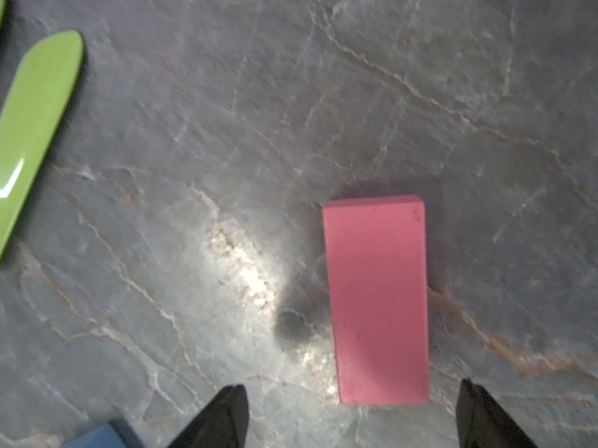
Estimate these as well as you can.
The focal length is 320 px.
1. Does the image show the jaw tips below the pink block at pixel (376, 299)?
yes
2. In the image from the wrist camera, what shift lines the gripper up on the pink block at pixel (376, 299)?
0 inches to the right / 1 inch up
